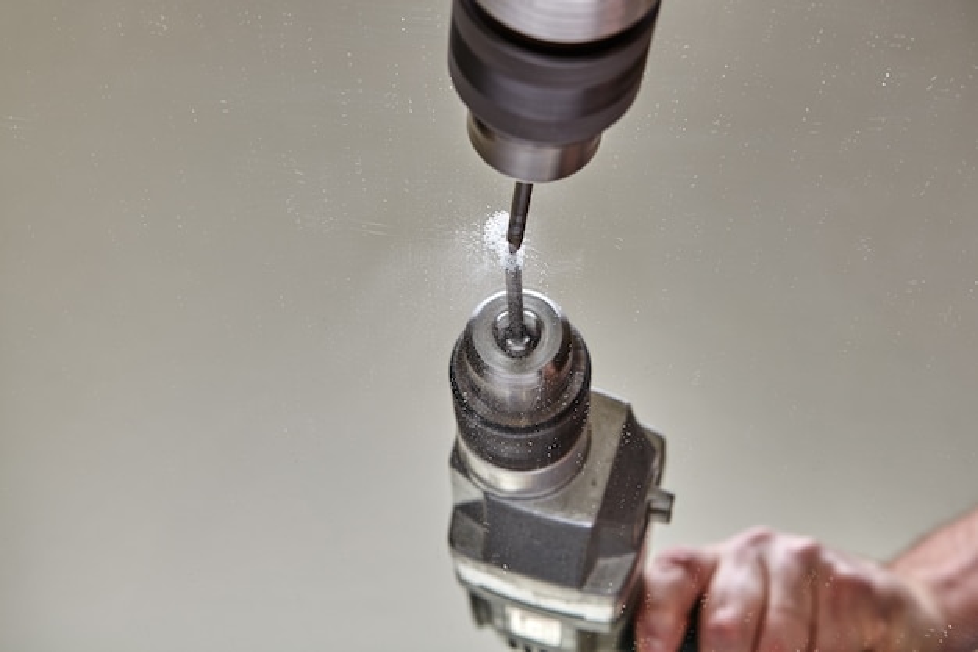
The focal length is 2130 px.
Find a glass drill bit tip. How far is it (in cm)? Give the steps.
Position in the image: (519, 216)
Edge pixels: (513, 252), (524, 183)
Size in the image = sqrt((524 - 513)**2 + (252 - 183)**2) = 70 px
Physical size ~ 1.9 cm
Depth = focal length * physical size / size in the image = 2130 * 1.9 / 70 = 57.8 cm
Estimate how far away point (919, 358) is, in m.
0.674
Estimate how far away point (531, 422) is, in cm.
60.1
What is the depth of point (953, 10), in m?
0.720
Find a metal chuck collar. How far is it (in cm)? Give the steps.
Position in the image: (521, 396)
Edge pixels: (524, 294), (525, 494)
Size in the image = sqrt((525 - 524)**2 + (494 - 294)**2) = 200 px
Physical size ~ 5.7 cm
Depth = focal length * physical size / size in the image = 2130 * 5.7 / 200 = 60.7 cm
